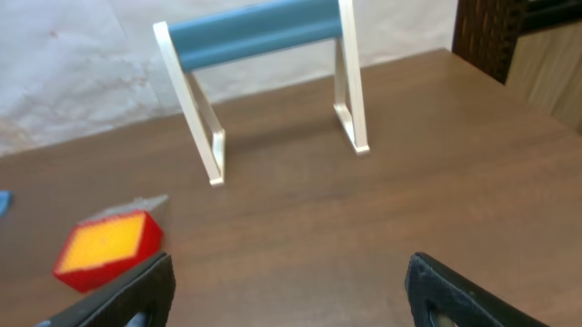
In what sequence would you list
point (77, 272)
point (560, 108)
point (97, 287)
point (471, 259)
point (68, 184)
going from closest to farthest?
point (471, 259), point (77, 272), point (97, 287), point (68, 184), point (560, 108)

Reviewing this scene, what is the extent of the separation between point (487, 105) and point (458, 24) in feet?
1.060

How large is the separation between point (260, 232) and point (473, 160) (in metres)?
0.381

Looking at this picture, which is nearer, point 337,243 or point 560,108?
point 337,243

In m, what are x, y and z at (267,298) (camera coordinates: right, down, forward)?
(-0.029, 0.179, 0.399)

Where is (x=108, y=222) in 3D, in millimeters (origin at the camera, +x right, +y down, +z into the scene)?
(-288, 92, 471)

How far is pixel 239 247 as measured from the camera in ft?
1.522

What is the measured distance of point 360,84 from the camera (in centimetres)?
48.5

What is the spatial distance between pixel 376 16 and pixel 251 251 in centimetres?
63.8

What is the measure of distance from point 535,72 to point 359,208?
839 millimetres

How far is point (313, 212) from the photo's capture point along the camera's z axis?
0.489m

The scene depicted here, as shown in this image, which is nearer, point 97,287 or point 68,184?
point 97,287

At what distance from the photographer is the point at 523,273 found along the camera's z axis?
36.5 cm

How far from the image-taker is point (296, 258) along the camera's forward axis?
434mm

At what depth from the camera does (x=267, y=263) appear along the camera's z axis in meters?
0.435

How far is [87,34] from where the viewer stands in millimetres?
656

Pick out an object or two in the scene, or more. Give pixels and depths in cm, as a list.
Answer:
- tip box (107, 245): 43.9 cm
- stand (258, 32): 44.8 cm

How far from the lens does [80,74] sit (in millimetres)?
705
